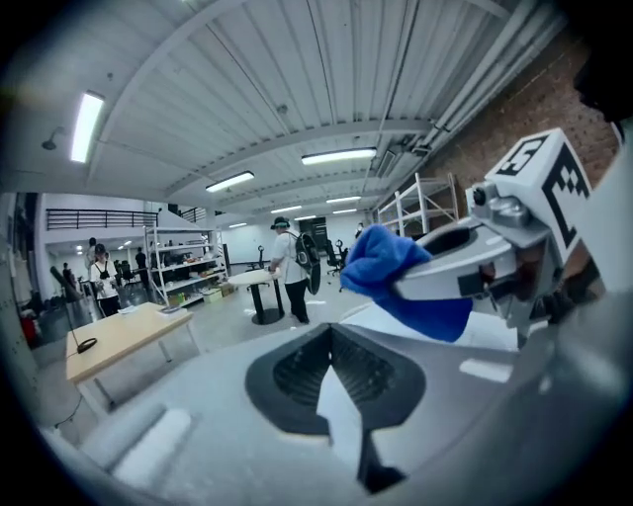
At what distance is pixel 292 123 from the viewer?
1.65 meters

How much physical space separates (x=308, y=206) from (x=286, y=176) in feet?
5.08

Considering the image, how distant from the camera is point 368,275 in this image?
113 mm

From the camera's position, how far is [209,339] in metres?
1.62

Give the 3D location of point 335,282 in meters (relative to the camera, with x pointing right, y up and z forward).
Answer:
(0.344, -0.825, 3.776)

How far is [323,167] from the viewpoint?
3173mm

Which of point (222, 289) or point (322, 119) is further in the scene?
point (222, 289)

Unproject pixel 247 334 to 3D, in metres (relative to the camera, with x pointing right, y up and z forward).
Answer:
(-1.056, -1.192, 1.799)

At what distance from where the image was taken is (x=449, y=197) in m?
1.86

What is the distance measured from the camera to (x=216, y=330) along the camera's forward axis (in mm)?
1853

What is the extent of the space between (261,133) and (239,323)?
2973mm

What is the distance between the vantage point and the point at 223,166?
211.2 centimetres

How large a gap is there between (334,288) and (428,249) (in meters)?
3.37

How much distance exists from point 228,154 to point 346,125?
1.99m

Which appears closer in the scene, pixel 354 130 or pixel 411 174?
pixel 354 130

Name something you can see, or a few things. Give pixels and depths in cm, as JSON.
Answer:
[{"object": "blue cloth", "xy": [396, 273], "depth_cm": 11.3}]

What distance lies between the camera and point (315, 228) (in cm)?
533.5

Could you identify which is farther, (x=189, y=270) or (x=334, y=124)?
(x=189, y=270)
